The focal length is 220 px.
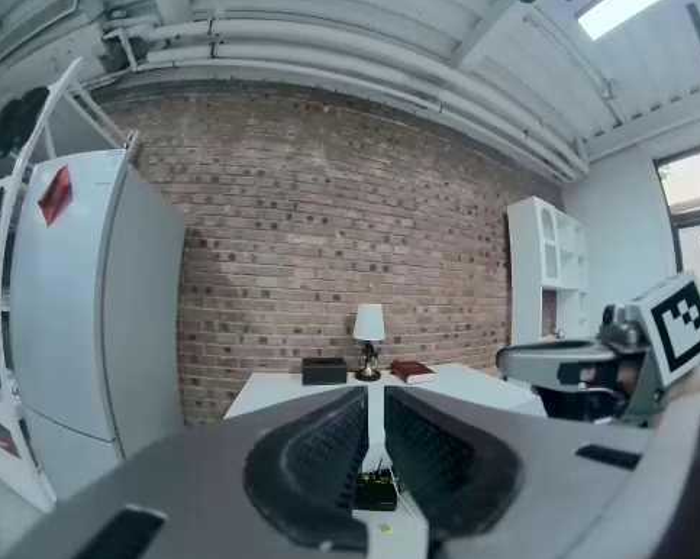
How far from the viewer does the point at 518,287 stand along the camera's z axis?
1294 mm

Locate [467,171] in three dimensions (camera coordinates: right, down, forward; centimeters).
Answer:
(87.0, -81.9, 140.0)

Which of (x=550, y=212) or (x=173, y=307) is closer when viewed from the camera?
(x=173, y=307)

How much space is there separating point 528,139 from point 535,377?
2.074m

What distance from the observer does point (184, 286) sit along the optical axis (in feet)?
3.176

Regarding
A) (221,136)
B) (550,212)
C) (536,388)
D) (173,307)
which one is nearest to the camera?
(536,388)

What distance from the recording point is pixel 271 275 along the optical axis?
1.070m

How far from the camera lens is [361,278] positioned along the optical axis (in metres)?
1.170

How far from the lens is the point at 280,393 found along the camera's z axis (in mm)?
820

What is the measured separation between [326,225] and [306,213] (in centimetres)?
12.4

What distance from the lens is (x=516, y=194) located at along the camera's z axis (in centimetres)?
152.5

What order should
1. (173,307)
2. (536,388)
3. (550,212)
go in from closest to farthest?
1. (536,388)
2. (173,307)
3. (550,212)

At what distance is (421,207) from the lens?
1.280 meters

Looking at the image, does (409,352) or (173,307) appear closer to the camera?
(173,307)

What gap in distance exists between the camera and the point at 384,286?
1.196 m

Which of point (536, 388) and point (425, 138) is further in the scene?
point (425, 138)

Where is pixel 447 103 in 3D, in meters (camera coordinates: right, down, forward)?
(0.651, -1.236, 1.180)

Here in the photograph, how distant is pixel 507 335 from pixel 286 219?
5.659 ft

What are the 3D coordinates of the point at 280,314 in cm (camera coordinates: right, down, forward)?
(-34.7, 17.7, 106.8)

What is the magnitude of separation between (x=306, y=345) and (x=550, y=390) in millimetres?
1059

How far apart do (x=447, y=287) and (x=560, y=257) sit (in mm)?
943

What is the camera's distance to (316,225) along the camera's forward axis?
1.132 meters

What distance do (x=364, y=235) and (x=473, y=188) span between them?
3.138 ft
